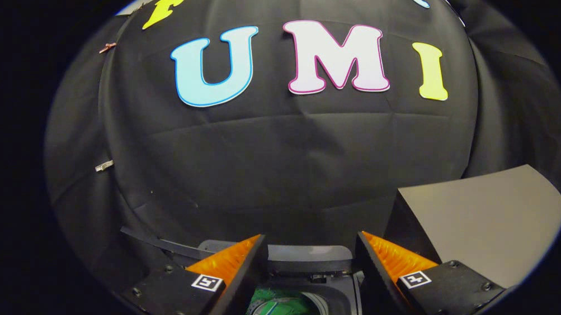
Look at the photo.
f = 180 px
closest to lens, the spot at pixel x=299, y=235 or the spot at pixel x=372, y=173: spot at pixel x=372, y=173
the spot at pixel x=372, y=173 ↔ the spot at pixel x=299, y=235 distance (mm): 434
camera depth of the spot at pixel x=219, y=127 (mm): 583
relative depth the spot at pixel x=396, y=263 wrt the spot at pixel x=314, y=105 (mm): -468
